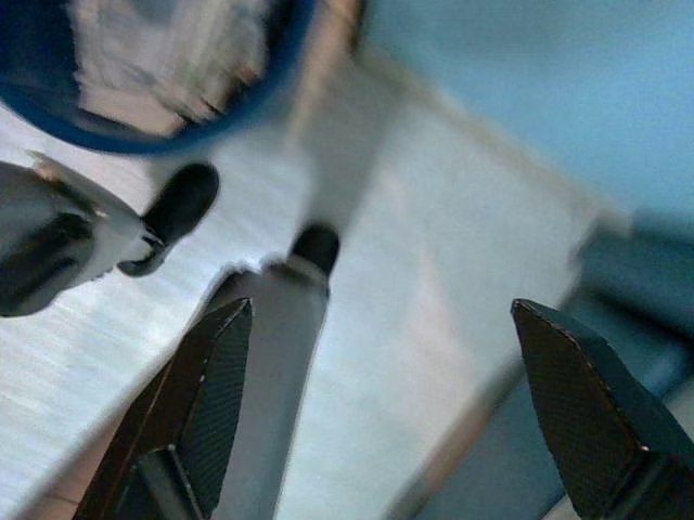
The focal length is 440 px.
What's the camera's distance to point x=40, y=375?
Answer:
657 millimeters, roughly.
What's the camera's distance to point x=240, y=31?
Answer:
379 millimeters, roughly.
What's the camera's distance to point x=650, y=485?
Answer:
67 millimeters, roughly.
What's the camera's distance to point x=312, y=88?
Answer:
593 millimeters, roughly.
What's the camera's distance to point x=153, y=330?
Answer:
647 millimeters, roughly.
What's the camera's distance to point x=427, y=81?
Answer:
566 millimeters, roughly.
